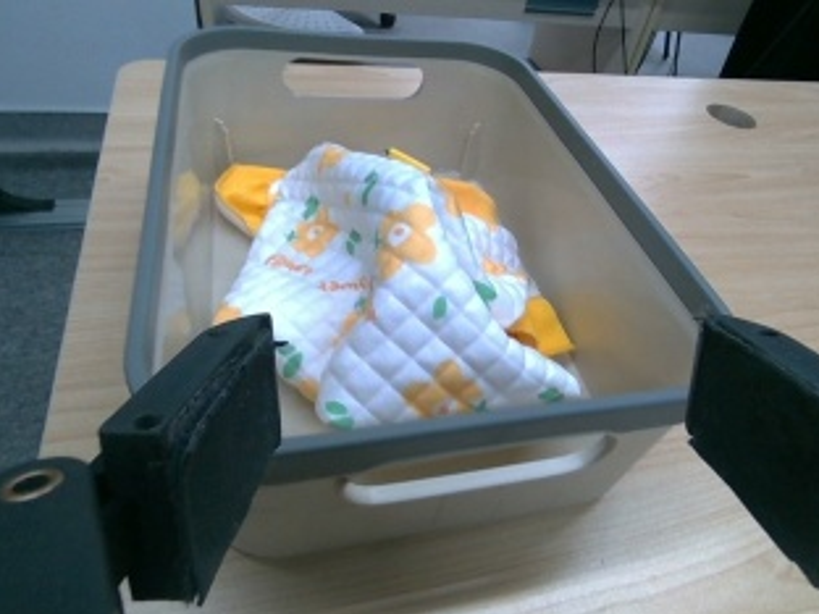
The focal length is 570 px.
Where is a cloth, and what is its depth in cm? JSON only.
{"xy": [389, 282], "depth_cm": 19.6}
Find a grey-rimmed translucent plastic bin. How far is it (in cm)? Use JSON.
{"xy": [639, 305], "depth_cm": 23.9}
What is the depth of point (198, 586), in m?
0.07
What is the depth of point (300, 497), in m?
0.17
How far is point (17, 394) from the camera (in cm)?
88.3
